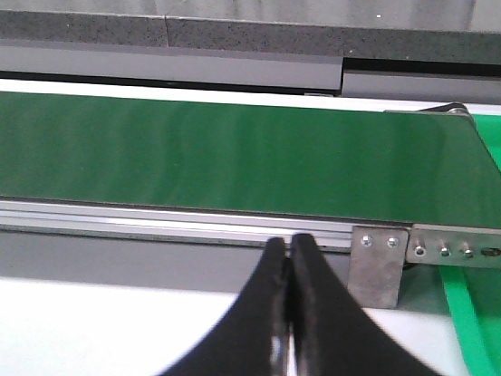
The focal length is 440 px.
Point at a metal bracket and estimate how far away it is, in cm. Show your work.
Position in the image: (377, 246)
Edges: (350, 264), (402, 268)
Span in the image = sqrt((402 - 350)^2 + (268 - 264)^2) = 52 px
Actual span: about 3.2 cm
Depth = focal length * actual span / span in the image = 440 * 3.2 / 52 = 27.1 cm
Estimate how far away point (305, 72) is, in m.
0.579
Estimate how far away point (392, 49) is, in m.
0.541
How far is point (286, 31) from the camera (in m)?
0.540
